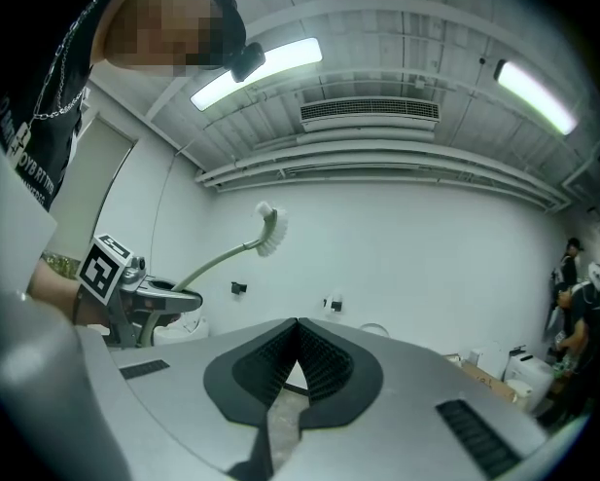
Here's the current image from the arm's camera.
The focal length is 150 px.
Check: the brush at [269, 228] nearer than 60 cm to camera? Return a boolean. True
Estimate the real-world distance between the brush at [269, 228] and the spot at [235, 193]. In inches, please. Just about 89.3 in.
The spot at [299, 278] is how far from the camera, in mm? The camera is 1453 mm from the spot at [299, 278].
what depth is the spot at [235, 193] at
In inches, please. 86.6 in from the camera.
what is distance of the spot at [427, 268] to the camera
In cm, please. That's 108.0 cm.
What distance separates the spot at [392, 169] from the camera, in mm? Its depth is about 1394 mm.
